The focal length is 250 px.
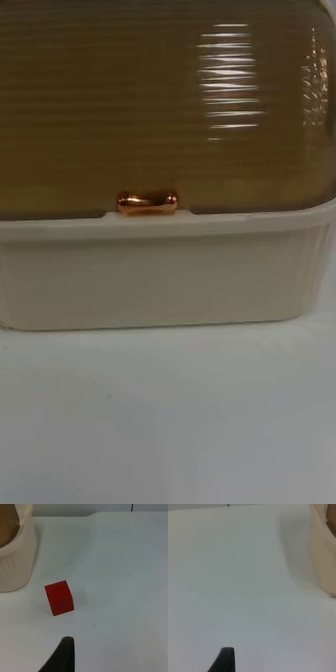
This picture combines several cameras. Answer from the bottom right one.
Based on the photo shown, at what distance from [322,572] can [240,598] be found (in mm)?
170

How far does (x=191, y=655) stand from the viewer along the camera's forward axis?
16.56 inches

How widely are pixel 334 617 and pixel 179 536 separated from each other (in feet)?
1.451

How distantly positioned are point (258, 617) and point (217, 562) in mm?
187

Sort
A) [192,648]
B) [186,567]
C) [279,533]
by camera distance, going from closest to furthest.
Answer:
[192,648] → [186,567] → [279,533]

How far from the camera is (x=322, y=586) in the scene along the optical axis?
0.512m

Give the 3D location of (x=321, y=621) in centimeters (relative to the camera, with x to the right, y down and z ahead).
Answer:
(12.6, 6.1, 45.7)

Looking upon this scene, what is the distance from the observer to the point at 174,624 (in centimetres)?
46.7

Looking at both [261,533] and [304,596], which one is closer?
[304,596]

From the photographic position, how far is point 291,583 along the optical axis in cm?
52.5

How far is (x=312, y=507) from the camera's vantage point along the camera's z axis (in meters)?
0.478

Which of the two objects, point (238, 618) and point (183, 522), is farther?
point (183, 522)

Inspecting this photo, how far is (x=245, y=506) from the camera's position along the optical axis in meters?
0.741

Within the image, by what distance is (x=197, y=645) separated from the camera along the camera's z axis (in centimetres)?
43.3

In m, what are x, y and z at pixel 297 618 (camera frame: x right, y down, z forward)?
(0.085, 0.057, 0.464)

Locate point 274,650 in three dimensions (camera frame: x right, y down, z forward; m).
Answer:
(0.039, 0.106, 0.421)

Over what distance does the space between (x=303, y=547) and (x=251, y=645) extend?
0.288 metres

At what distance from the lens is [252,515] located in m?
0.704

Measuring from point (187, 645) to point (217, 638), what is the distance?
5.6 centimetres

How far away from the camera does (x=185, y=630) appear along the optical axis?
0.455m

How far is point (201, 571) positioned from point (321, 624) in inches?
11.26

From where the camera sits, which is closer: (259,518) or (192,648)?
(192,648)

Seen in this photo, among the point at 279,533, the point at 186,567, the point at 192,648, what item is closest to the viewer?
the point at 192,648
